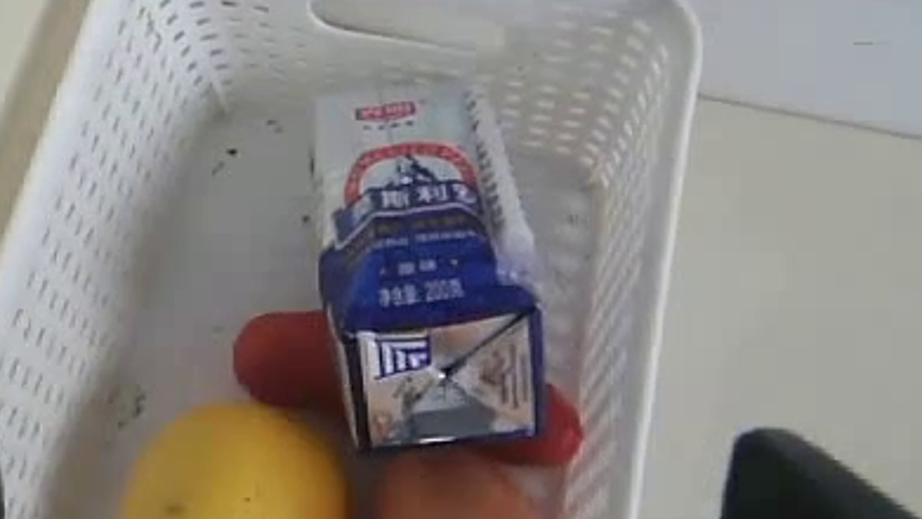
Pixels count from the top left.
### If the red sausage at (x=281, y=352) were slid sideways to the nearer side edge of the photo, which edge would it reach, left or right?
left

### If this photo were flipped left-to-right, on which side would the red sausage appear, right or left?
right

